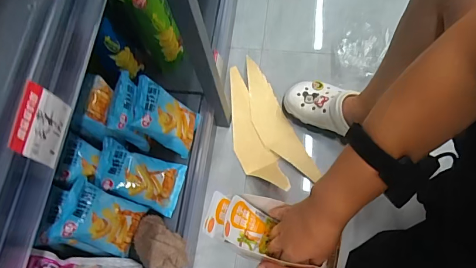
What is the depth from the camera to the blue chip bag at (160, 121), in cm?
61.7
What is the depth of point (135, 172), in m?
0.591
